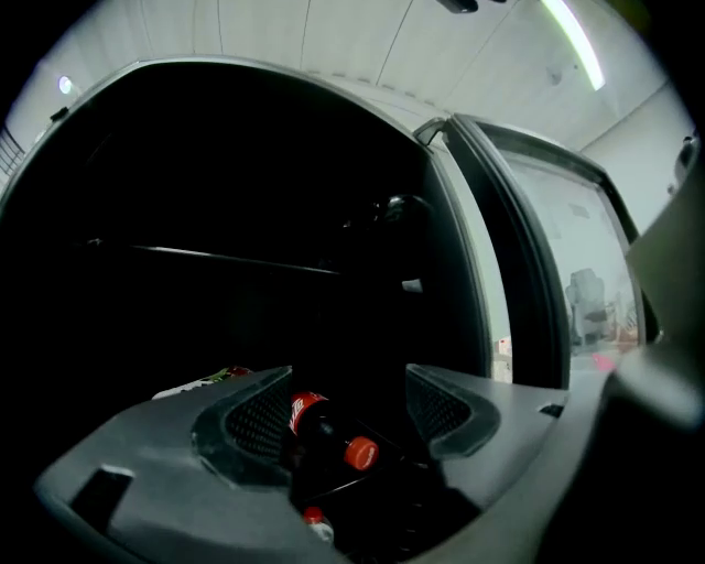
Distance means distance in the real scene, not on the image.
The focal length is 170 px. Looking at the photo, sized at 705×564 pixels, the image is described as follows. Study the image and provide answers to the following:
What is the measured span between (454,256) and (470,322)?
0.195 feet

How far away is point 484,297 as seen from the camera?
112 mm

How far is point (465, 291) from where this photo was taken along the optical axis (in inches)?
4.86

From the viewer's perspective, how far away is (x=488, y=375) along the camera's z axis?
0.10 m

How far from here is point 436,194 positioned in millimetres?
153

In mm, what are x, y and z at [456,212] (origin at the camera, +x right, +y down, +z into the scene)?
(98, -66, 135)

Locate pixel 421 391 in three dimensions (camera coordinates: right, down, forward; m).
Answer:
(0.034, 0.054, 0.070)

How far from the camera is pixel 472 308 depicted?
0.12m

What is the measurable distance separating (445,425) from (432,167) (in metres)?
0.22

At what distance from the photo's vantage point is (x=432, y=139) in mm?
162

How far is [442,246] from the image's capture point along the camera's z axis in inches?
5.82

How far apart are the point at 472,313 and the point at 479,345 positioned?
0.03m

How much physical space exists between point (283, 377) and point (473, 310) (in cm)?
14.1

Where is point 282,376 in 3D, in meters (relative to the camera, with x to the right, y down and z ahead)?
(-0.035, 0.047, 0.073)

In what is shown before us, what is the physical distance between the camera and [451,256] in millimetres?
139

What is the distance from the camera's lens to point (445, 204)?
14.3cm

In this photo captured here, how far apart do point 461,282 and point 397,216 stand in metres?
0.10
